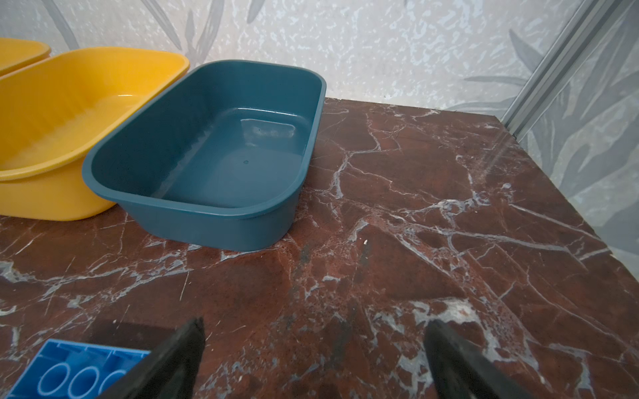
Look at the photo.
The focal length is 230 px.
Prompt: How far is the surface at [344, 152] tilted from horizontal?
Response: 0°

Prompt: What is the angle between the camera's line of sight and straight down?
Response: 43°

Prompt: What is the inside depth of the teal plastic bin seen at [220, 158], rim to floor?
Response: 63mm

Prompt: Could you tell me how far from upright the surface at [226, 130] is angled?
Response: 88°

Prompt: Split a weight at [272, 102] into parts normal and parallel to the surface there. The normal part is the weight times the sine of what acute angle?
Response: 12°

